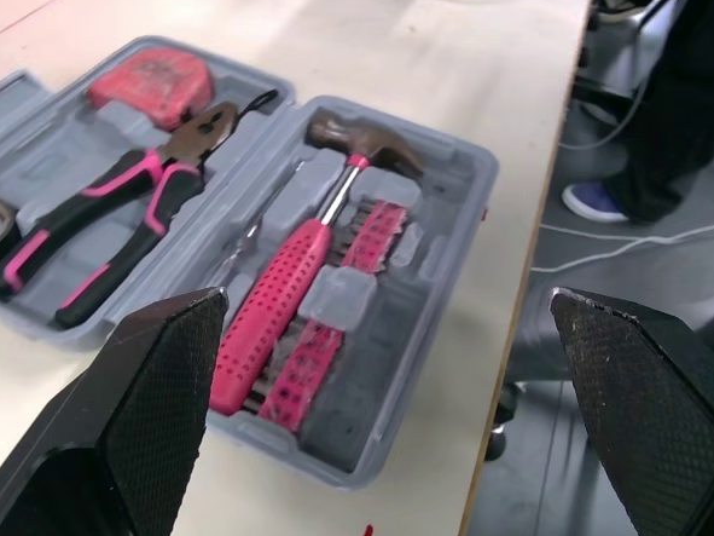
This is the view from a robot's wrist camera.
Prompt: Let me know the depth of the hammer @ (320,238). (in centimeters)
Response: 23.3 centimetres

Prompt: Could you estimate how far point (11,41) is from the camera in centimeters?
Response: 32.1 centimetres

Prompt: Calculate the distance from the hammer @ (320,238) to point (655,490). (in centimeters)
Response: 18.0 centimetres

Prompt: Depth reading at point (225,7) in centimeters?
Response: 37.1 centimetres

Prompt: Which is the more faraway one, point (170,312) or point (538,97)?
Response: point (538,97)

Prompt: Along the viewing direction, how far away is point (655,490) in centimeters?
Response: 7.0 centimetres

